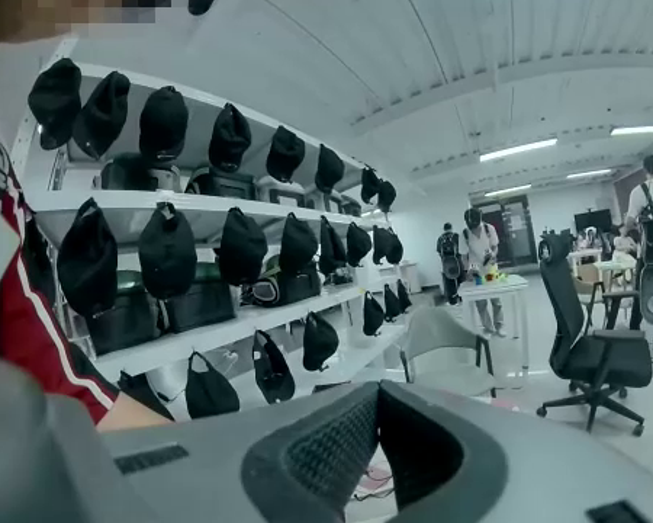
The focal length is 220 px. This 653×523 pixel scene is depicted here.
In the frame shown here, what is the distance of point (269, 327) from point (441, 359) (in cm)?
177.4

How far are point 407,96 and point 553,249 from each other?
2156mm

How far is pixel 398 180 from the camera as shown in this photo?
391.6 centimetres

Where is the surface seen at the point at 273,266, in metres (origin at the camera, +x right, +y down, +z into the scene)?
(-0.253, 0.023, 1.061)

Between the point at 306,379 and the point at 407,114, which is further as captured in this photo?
the point at 407,114

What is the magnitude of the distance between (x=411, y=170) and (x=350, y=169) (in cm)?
304.4

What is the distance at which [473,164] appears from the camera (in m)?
3.209

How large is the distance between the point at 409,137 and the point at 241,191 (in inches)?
109.49

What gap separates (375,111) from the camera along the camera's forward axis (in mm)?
2250

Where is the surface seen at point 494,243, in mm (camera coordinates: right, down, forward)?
(1746, -221, 1870)

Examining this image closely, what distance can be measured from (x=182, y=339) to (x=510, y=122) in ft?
13.125

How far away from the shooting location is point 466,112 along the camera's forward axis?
82.66 inches

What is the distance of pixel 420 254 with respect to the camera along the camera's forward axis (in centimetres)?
456.8

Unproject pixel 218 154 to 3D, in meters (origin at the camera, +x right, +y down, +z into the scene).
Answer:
(-0.375, -0.356, 0.701)

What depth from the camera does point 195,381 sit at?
0.510 metres

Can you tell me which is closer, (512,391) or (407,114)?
(512,391)

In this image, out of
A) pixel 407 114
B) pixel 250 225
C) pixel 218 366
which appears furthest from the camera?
pixel 218 366

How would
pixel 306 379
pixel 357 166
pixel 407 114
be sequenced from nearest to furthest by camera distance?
pixel 306 379
pixel 357 166
pixel 407 114

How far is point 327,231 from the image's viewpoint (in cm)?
104.2

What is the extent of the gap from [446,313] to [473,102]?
8.285 ft

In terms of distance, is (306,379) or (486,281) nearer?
(306,379)

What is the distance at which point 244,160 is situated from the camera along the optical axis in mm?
1200

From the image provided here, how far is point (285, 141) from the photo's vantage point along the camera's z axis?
2.946 ft
